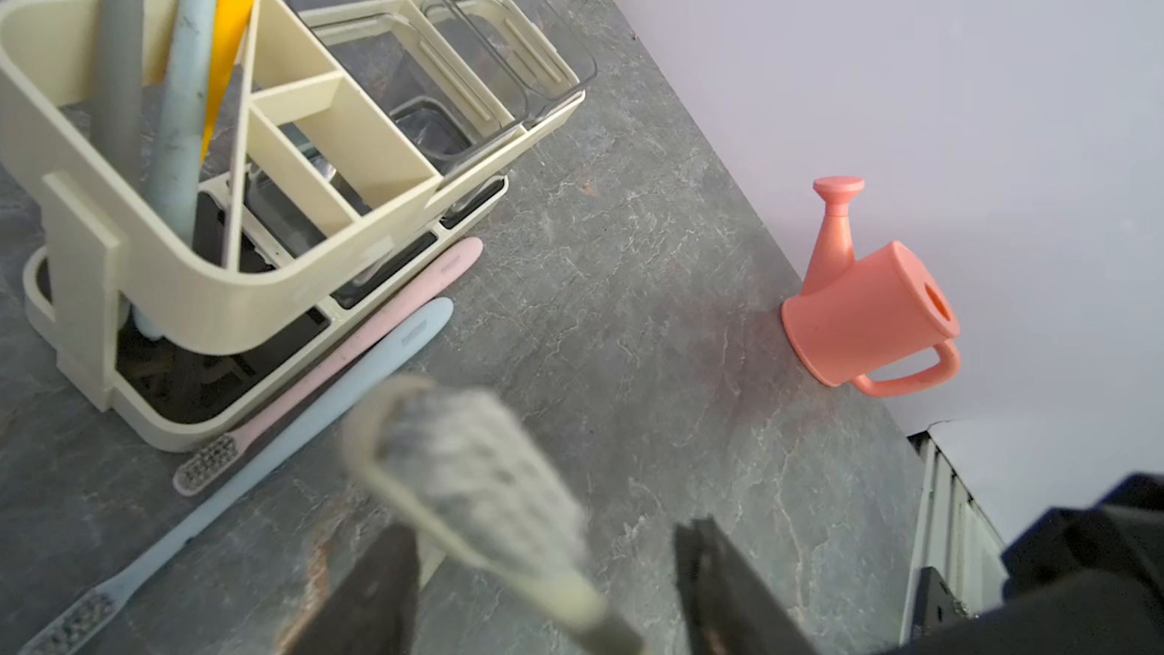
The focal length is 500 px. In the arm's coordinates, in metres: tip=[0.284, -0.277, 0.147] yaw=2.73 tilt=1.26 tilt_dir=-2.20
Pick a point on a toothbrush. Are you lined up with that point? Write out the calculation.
Toothbrush: at (88, 616)
Spot straight below the gripper: (328, 638)
Error right in the picture ~ -0.070 m
Error up in the picture ~ 0.000 m
Picture right, in the arm's axes = (cos(yaw), sin(yaw)) = (cos(2.73), sin(2.73)) = (-0.916, 0.400)
Picture up, in the arm's axes = (-sin(yaw), cos(yaw)) = (-0.400, -0.916)
Move = error right * picture right + error up * picture up = -0.070 * (-0.916, 0.400) + 0.000 * (-0.400, -0.916) = (0.064, -0.028) m
New position = tip + move = (0.284, -0.277) + (0.064, -0.028) = (0.348, -0.305) m
Length of the move = sqrt(0.064**2 + (-0.028)**2) = 0.070 m
Lined up (within 0.02 m)? 0.070 >= 0.02, so no
